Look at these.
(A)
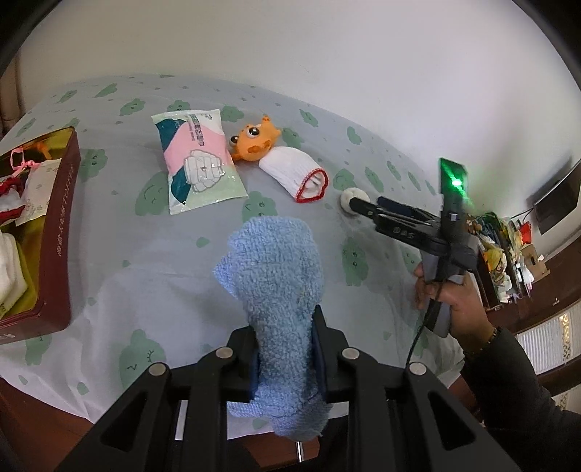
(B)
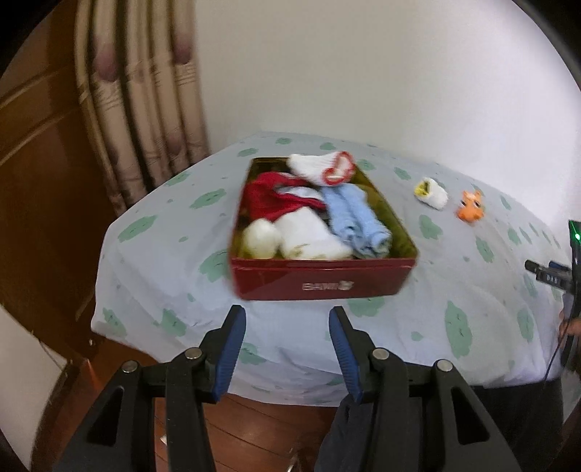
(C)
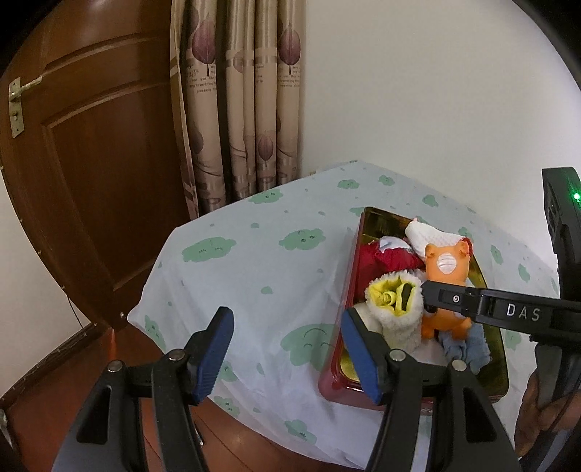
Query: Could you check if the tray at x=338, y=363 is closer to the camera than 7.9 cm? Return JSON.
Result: {"estimate": false}
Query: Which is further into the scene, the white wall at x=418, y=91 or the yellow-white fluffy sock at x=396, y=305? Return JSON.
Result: {"estimate": "white wall"}
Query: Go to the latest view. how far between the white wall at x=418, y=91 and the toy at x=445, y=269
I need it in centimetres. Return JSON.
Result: {"estimate_cm": 52.7}
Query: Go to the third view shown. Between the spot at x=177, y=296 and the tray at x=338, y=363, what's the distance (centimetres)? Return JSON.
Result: {"estimate_cm": 21.7}
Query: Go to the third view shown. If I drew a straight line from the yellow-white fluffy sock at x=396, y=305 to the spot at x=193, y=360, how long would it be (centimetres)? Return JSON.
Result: {"estimate_cm": 14.5}
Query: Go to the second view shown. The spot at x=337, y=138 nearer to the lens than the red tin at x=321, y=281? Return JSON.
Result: {"estimate": false}
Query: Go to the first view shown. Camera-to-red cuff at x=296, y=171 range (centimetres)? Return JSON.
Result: {"estimate_cm": 27.1}
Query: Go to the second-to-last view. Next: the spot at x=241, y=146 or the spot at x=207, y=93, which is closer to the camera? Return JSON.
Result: {"estimate": "spot at x=241, y=146"}
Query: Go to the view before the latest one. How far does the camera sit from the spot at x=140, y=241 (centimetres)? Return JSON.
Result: {"estimate_cm": 26.1}
